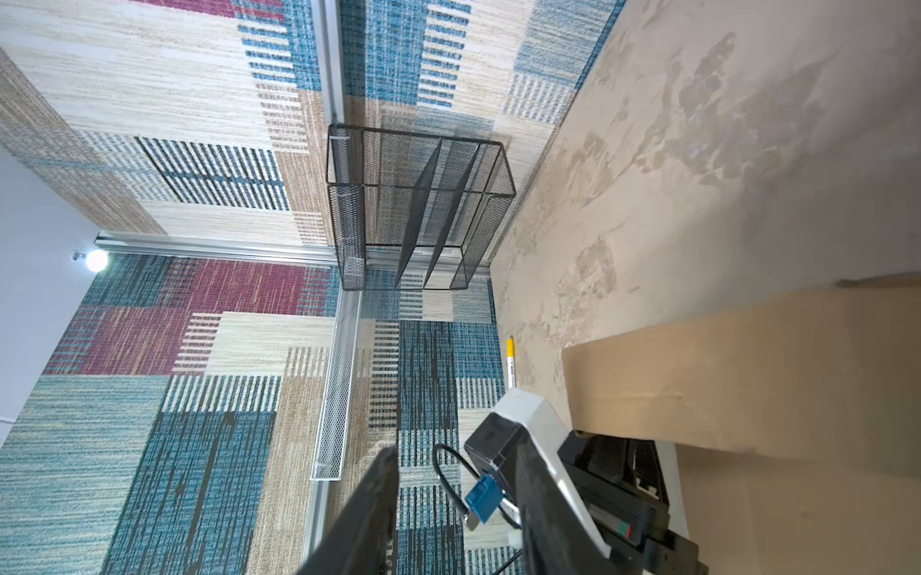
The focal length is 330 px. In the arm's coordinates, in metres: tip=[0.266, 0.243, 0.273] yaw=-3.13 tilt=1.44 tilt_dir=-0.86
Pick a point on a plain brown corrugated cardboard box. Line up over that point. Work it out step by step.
Plain brown corrugated cardboard box: at (785, 382)
Spot straight below the gripper: (758, 457)
Offset right in the image ≈ 0.016 m
Offset up in the image ≈ 0.023 m
Image right, in the arm's axes = (cos(yaw), sin(yaw)) = (cos(-3.13), sin(-3.13)) = (-1.000, -0.012)
Image up, in the arm's axes = (-sin(yaw), cos(yaw)) = (0.012, -1.000)
Move = offset right * image right + offset up * image up = 0.016 * (-1.000, -0.012) + 0.023 * (0.012, -1.000) = (-0.016, -0.023) m
New position = tip + move = (0.266, 0.243) + (-0.016, -0.023) = (0.250, 0.220) m
Length of the move = sqrt((-0.016)^2 + (-0.023)^2) = 0.028 m
Lined up before the move (within 0.02 m)? 0.028 >= 0.02, so no
